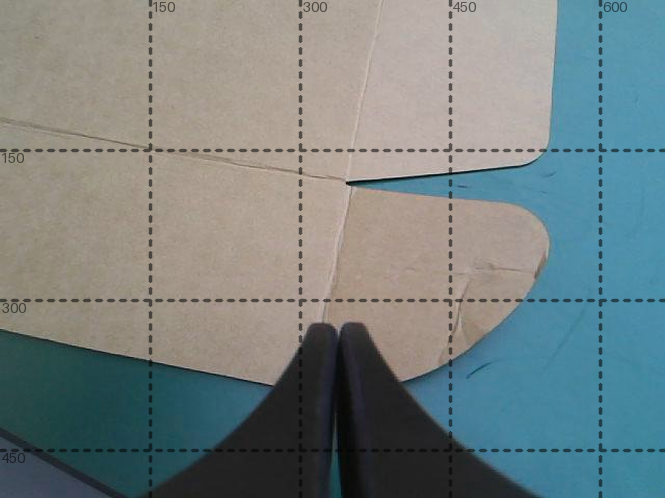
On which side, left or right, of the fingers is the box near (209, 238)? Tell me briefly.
Looks like left.
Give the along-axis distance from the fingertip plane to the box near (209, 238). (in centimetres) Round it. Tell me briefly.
12 cm ahead.
